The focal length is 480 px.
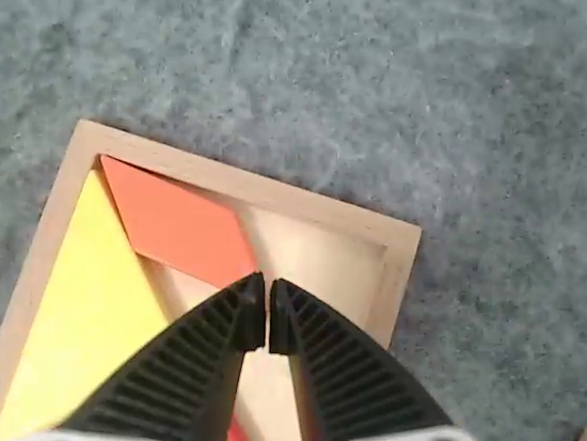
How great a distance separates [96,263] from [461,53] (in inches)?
5.89

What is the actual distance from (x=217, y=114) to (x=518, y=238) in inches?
4.61

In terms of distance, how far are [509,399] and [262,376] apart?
0.09 metres

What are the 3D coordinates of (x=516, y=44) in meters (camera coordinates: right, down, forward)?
(0.083, -0.066, 0.181)

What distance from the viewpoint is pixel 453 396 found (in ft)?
0.56

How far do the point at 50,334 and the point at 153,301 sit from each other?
0.03m

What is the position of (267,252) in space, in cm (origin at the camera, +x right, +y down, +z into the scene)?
(-0.9, 1.1, 17.0)

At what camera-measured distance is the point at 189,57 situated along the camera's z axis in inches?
6.97

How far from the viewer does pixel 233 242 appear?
16.1cm

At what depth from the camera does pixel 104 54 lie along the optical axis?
176mm

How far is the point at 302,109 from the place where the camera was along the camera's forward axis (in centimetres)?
17.7

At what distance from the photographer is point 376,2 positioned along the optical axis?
0.592ft

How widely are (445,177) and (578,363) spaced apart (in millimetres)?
79

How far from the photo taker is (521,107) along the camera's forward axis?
17.9 centimetres

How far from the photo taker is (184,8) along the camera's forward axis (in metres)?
0.18

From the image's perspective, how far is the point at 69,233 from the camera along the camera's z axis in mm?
161

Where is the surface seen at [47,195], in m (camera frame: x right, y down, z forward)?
(-0.087, -0.009, 0.171)

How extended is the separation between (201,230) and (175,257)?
1.2 centimetres
